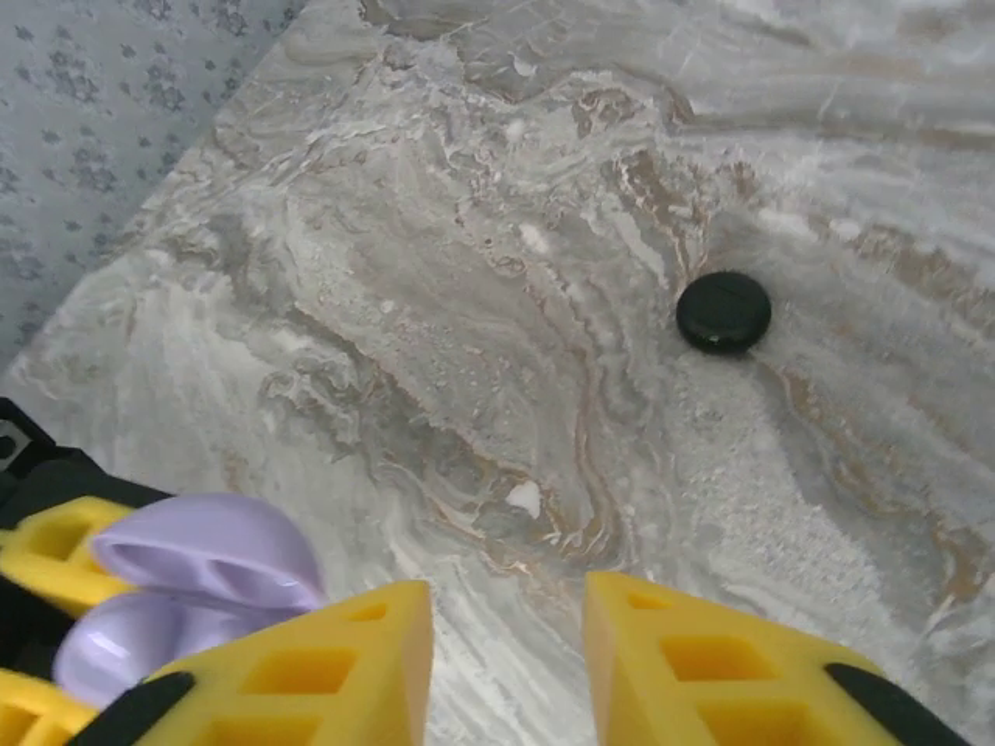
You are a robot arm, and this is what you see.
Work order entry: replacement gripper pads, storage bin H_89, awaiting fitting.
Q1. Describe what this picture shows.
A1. A gripper with yellow fingers and light purple cup-like parts is held over a grey and brown marbled surface with a small, dark, round object on it, and floral-patterned material is visible in one corner.

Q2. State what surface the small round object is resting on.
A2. a marble-patterned surface

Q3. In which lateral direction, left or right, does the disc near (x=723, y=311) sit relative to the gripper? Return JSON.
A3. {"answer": "right"}

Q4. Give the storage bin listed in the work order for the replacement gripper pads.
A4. H_89

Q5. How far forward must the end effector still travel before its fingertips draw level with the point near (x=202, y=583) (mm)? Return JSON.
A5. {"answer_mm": 18}

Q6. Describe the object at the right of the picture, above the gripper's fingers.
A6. a smooth dark disc

